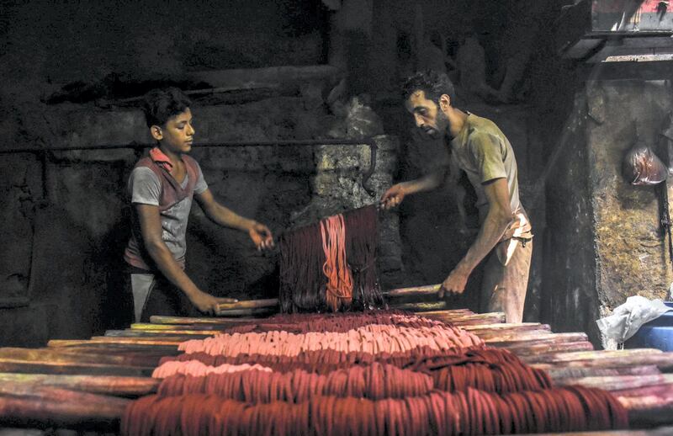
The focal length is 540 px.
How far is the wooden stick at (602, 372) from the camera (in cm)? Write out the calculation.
Edge pixels: (548, 374), (660, 371)
Real size ~ 36.9 cm
Size in the image = sqrt((660 - 548)**2 + (374 - 371)**2) = 112 px
Depth = focal length * real size / size in the image = 540 * 36.9 / 112 = 177.9 cm
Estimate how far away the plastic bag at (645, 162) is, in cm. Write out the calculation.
Edge pixels: (622, 169), (668, 169)
Real size ~ 32.5 cm
Size in the image = 668 - 622 = 46 px
Depth = focal length * real size / size in the image = 540 * 32.5 / 46 = 381.5 cm
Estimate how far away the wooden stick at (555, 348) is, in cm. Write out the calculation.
Edge pixels: (512, 352), (592, 345)
Real size ~ 31.3 cm
Size in the image = sqrt((592 - 512)**2 + (352 - 345)**2) = 80 px
Depth = focal length * real size / size in the image = 540 * 31.3 / 80 = 211.3 cm
